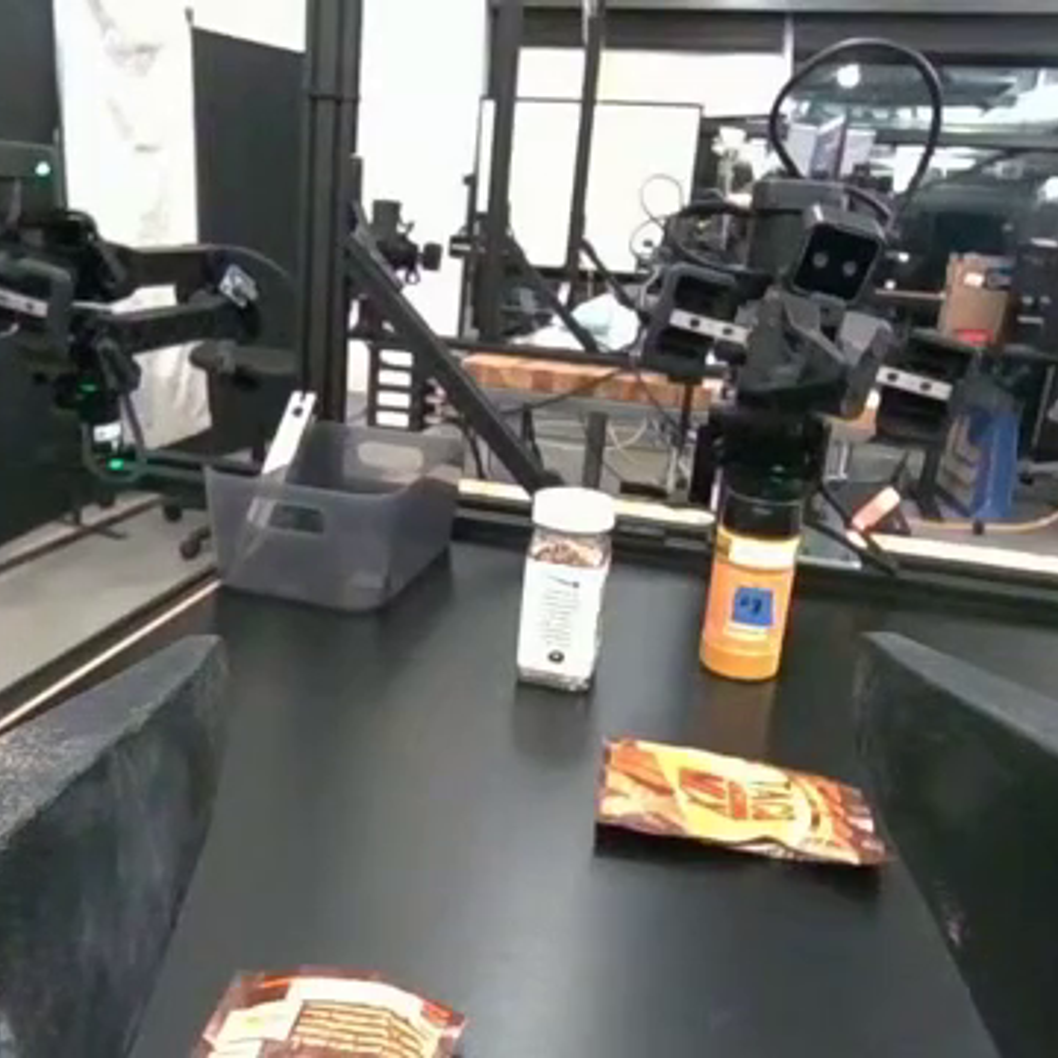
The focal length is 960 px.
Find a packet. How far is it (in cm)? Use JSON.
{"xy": [715, 797], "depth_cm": 42.4}
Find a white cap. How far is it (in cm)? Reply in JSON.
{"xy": [571, 509], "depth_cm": 52.1}
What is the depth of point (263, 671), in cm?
54.1
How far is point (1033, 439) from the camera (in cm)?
383.0
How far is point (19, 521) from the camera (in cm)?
292.2
